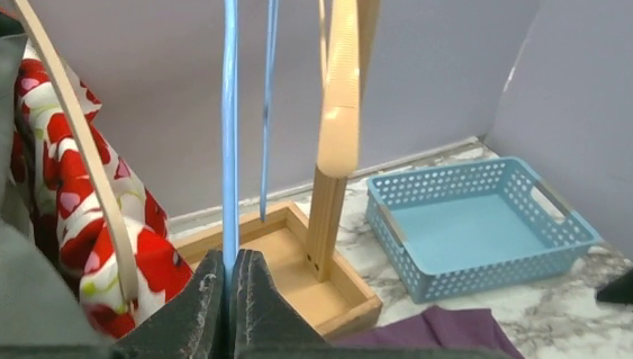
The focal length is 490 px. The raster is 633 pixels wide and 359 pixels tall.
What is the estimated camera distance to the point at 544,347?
70.2 centimetres

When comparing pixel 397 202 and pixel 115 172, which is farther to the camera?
pixel 397 202

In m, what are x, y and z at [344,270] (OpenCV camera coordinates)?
(0.037, 0.129, 0.694)

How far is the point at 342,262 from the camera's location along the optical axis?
70.4 cm

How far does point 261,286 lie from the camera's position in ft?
0.35

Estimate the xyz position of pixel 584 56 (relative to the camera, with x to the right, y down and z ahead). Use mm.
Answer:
(454, -209, 895)

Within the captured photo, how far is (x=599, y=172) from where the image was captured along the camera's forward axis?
921 millimetres

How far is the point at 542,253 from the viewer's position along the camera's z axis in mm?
727

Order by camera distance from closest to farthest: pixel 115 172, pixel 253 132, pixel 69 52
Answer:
1. pixel 115 172
2. pixel 69 52
3. pixel 253 132

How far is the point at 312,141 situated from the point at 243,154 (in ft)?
0.43

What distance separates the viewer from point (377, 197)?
30.62 inches

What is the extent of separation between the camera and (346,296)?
0.70 metres

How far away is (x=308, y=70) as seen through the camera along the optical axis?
76.0 centimetres

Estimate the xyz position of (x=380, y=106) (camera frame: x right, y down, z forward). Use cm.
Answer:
(11.1, -13.0, 89.7)

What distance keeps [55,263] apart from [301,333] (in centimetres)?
26.3

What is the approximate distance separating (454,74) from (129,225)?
78.3 centimetres

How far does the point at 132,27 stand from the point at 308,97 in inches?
12.18

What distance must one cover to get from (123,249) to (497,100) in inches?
38.20

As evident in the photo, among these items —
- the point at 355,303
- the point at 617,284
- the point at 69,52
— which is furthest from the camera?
the point at 355,303

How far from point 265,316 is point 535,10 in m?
1.00

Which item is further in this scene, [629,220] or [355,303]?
[629,220]

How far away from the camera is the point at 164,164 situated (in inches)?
28.73

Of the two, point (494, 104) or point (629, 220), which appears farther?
point (494, 104)
